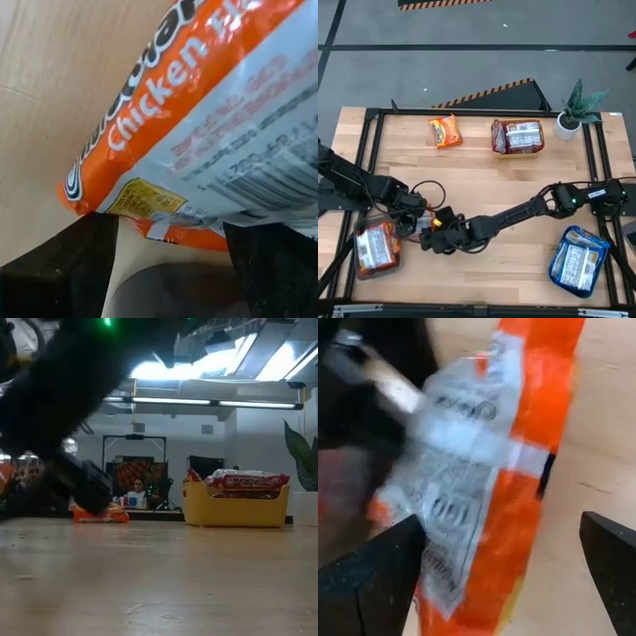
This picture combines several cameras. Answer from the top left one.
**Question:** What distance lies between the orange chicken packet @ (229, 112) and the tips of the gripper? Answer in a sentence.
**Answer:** The orange chicken packet @ (229, 112) is located 6.5 cm from the end effector's fingertips.

